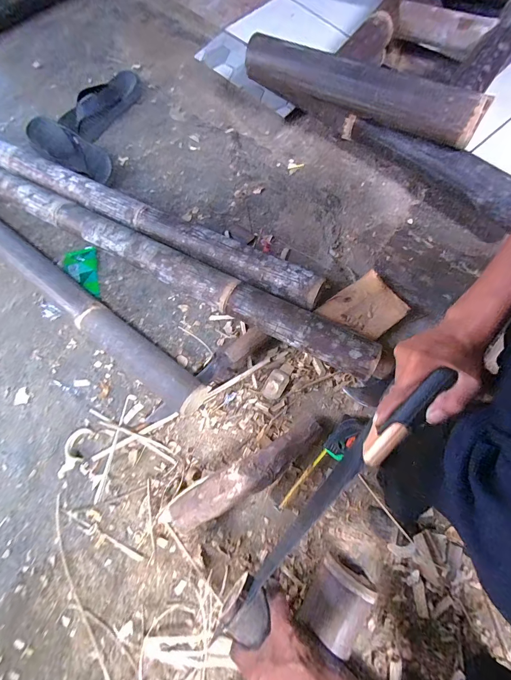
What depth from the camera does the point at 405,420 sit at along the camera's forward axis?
341mm

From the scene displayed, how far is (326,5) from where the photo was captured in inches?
33.41

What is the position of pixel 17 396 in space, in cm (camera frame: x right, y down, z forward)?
(-48.0, 11.5, 61.0)

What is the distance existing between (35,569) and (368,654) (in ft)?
1.782

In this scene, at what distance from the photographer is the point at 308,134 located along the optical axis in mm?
774

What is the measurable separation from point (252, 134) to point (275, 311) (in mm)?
560

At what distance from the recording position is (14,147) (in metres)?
0.741

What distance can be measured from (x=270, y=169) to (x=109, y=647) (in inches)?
38.74

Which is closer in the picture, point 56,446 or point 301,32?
point 56,446

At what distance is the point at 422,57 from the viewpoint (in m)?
0.676

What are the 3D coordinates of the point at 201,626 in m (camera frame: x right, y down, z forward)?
(-0.082, 0.437, 0.461)

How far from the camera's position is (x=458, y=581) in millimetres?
447

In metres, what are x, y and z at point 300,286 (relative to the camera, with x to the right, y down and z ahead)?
(0.084, -0.100, 0.562)

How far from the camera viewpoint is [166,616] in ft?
1.554

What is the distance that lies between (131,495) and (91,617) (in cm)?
17.9

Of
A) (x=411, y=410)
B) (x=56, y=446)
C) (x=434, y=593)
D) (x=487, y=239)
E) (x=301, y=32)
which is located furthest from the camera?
(x=301, y=32)

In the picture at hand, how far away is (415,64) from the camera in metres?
0.695

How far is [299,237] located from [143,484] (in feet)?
1.980

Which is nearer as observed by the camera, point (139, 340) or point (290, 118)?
point (139, 340)

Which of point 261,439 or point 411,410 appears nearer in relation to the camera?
point 411,410

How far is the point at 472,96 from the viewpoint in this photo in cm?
50.8

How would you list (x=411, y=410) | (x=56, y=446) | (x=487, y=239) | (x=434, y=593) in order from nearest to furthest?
1. (x=411, y=410)
2. (x=434, y=593)
3. (x=56, y=446)
4. (x=487, y=239)

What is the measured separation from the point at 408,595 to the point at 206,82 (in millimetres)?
1225
